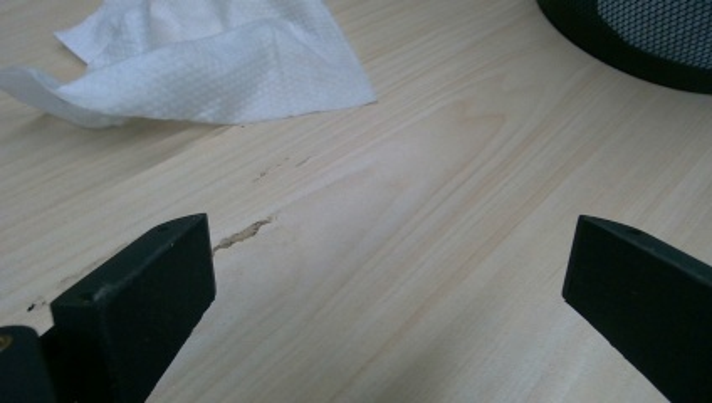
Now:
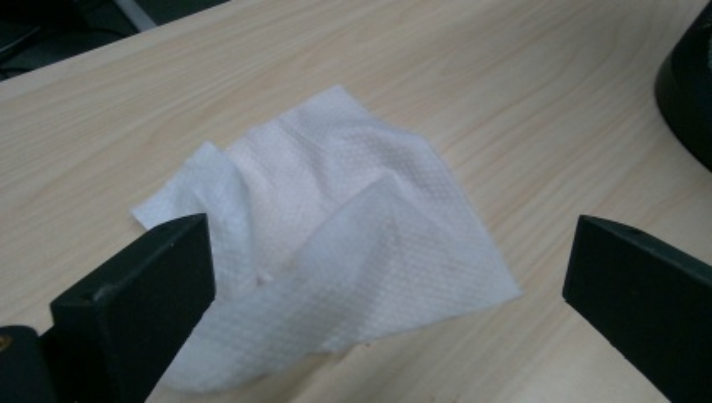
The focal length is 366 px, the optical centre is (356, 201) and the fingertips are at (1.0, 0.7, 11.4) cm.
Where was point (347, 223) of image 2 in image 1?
[234, 39]
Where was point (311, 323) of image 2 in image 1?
[186, 88]
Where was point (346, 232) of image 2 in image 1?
[231, 42]
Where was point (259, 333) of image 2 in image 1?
[139, 80]
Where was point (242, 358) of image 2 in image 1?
[123, 95]
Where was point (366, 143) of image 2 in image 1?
out of view
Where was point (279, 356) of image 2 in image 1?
[156, 104]
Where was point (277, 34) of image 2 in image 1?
out of view
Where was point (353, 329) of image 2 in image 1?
[229, 112]
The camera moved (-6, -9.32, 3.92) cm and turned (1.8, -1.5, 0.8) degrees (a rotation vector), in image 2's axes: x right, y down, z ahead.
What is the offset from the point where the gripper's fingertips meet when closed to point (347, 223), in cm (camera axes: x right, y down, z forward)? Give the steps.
Same point in image 1: (234, 39)
Lens distortion: small
Corrected for the turn = (234, 39) rotated by (-1.8, 1.5, -0.8) degrees = (244, 55)
Shift in y = 55 - 223 = -168 px
Pixels from centre = 55 - 201 = -146 px
Depth = (focal length × move down - pixels from centre × move ahead) / shift = (366 × (-9.32) - (-146) × 3.92) / (-168) = (-3411.12 - (-572.32)) / (-168) = -2838.8 / (-168) = 16.9 cm
Right of the camera = (x - centre x) × depth / focal length = (347 - 356) × 16.9 / 366 = -0.4 cm
Down from the camera = (y - centre y) × depth / focal length = (223 - 201) × 16.9 / 366 = 1.0 cm
Offset = (right, down, depth) - fingertips = (-0.4, 1.0, 16.9) - (1.0, 0.7, 11.4) = (-1.4, 0.3, 5.5) cm
Between the fingers? no
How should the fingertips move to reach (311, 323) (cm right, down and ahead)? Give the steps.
Same point in image 1: (186, 88)
Lens distortion: small
Corrected for the turn = (186, 88) rotated by (-1.8, 1.5, -0.8) degrees = (198, 104)
Shift in y = 104 - 323 = -219 px
Pixels from centre = 104 - 201 = -97 px
Depth = (focal length × move down - pixels from centre × move ahead) / shift = (366 × (-9.32) - (-97) × 3.92) / (-219) = (-3411.12 - (-380.24)) / (-219) = -3030.88 / (-219) = 13.8 cm
Right of the camera = (x - centre x) × depth / focal length = (311 - 356) × 13.8 / 366 = -1.7 cm
Down from the camera = (y - centre y) × depth / focal length = (323 - 201) × 13.8 / 366 = 4.6 cm
Offset = (right, down, depth) - fingertips = (-1.7, 4.6, 13.8) - (1.0, 0.7, 11.4) = (-2.7, 3.9, 2.4) cm
Between the fingers? no
